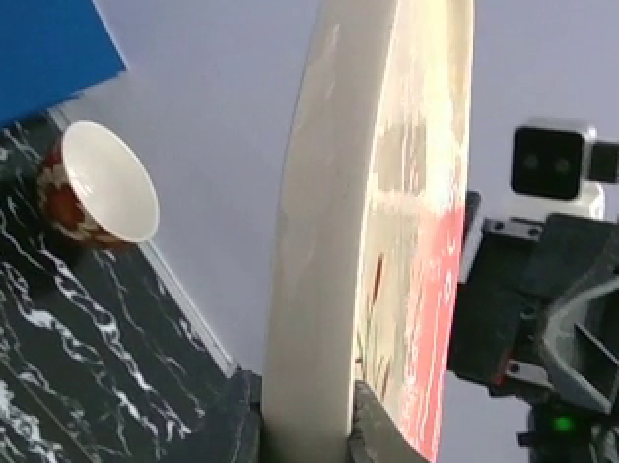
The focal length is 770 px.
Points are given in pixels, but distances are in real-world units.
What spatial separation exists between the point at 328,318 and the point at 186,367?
66.8 centimetres

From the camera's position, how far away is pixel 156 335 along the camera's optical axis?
0.735 meters

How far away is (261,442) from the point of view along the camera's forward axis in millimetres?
115

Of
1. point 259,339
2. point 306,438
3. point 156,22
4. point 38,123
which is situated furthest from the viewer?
point 259,339

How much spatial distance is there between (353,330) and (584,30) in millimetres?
682

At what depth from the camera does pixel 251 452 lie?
100mm

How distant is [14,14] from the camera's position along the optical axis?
665 millimetres

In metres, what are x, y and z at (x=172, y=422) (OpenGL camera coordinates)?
(-0.125, -0.176, -0.696)

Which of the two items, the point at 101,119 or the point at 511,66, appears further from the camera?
the point at 101,119

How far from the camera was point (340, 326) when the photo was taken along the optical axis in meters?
0.110

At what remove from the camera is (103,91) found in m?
0.841

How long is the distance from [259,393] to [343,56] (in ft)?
0.175

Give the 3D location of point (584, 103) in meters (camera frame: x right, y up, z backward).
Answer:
(0.262, 0.121, -0.737)

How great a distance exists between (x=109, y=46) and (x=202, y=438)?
76.0cm

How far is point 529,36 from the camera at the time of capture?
728mm

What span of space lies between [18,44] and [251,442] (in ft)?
2.061

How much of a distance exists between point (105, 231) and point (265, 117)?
0.810 feet

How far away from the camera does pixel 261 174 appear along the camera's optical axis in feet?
2.742

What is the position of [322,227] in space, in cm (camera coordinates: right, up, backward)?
(0.2, 0.0, -11.1)

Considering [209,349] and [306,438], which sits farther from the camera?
[209,349]

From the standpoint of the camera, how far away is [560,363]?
1.058 ft

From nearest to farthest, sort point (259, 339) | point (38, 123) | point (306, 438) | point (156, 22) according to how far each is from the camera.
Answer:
point (306, 438), point (38, 123), point (156, 22), point (259, 339)
